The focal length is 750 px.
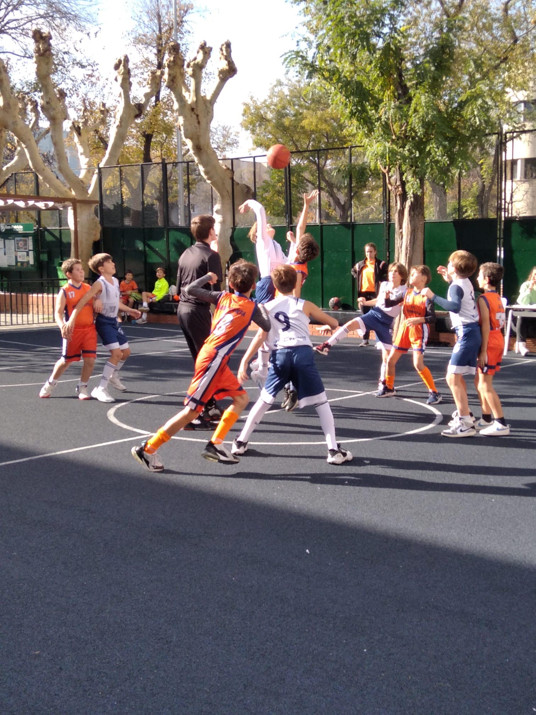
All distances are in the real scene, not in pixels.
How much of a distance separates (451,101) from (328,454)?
10.2 m

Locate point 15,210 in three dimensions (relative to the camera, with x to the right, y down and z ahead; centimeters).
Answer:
(-727, -424, 2150)

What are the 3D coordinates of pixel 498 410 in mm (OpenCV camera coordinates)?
(2251, 517, 7285)

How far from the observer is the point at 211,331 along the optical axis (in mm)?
6590

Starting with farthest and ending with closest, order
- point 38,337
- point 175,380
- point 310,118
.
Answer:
point 310,118 → point 38,337 → point 175,380

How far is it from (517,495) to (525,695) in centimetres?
266

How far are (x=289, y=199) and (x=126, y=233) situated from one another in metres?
6.35

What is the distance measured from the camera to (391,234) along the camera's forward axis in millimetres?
17500

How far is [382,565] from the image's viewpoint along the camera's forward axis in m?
4.28

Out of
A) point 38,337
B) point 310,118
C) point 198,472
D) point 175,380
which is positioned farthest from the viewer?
point 310,118

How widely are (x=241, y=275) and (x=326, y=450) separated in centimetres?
189

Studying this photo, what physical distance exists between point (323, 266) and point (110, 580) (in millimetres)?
14954

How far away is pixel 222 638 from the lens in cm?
346

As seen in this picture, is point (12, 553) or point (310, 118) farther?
point (310, 118)

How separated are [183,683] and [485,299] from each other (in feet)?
16.8

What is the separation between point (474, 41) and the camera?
22609 mm

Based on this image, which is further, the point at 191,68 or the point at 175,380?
the point at 191,68

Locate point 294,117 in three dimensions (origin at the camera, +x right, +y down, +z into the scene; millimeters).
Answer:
(1226, -11282, 35156)

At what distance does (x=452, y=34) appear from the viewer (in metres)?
14.3

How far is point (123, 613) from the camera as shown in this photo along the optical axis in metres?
3.71

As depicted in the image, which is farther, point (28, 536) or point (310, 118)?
point (310, 118)

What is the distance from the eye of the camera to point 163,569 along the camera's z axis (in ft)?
14.0

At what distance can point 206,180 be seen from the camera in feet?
67.7
